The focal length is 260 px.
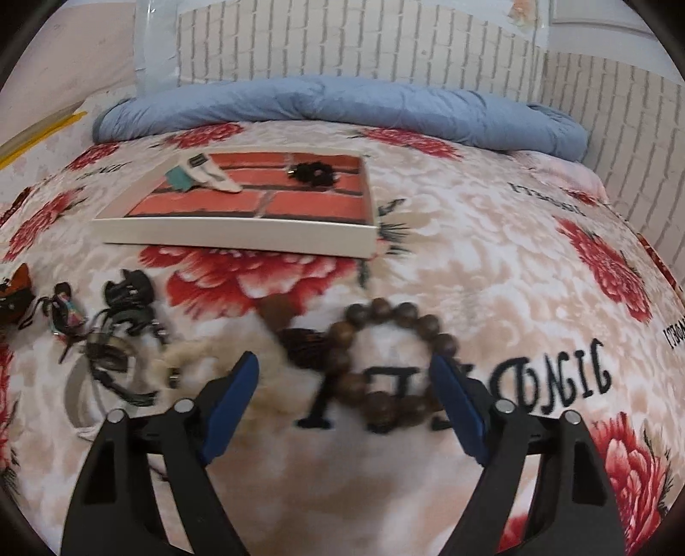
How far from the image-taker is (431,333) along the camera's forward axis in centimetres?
17.6

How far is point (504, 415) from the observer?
0.208 ft

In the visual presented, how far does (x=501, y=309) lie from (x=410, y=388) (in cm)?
11.5

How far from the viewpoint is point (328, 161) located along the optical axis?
396 mm

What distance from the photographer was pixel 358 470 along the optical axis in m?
0.111

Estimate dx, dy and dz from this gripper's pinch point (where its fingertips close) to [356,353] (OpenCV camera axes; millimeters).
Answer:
(7, 12, 43)

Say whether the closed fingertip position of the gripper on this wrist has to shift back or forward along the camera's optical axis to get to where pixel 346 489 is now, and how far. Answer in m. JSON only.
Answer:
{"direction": "back", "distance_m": 0.027}

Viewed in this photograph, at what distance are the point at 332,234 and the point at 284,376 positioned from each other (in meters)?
0.123

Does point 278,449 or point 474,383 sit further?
point 278,449

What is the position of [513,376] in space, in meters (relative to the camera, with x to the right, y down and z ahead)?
(0.124, 0.070, 0.154)

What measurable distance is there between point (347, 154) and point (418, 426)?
0.390m

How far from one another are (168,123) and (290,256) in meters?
0.865

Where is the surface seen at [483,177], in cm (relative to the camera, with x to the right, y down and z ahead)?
(29.5, -21.7, 46.7)

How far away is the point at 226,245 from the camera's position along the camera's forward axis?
0.751ft

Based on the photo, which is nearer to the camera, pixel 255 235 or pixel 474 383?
pixel 474 383

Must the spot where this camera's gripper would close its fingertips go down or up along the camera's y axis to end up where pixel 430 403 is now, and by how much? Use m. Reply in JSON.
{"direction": "down", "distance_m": 0.035}

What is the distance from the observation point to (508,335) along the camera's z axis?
0.590ft

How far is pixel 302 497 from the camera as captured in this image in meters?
0.097

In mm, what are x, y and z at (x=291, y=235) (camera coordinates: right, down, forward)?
(-45, -39, 223)

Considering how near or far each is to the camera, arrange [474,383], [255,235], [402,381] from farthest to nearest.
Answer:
[255,235] → [402,381] → [474,383]

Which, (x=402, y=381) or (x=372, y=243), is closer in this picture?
(x=402, y=381)

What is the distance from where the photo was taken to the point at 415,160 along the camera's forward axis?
448mm

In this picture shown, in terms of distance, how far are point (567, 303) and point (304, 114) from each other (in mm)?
804

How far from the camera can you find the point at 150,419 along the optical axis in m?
0.062

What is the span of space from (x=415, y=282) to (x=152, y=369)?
0.695ft

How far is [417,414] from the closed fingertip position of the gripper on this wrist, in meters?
0.055

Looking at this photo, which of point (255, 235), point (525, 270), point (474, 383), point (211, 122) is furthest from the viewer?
point (211, 122)
